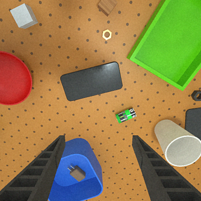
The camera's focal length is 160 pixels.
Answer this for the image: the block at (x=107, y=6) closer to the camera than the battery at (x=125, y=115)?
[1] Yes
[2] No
[1] Yes

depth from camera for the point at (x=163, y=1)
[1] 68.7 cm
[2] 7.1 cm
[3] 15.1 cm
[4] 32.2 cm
[4] 32.2 cm

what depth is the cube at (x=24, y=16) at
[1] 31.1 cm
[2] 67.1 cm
[1] 31.1 cm

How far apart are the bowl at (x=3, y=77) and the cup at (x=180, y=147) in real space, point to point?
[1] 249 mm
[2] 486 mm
[2] 486 mm

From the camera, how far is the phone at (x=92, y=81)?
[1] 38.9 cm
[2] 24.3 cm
[1] 38.9 cm

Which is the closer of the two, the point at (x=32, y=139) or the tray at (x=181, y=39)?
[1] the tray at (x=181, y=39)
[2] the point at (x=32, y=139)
[1] the tray at (x=181, y=39)

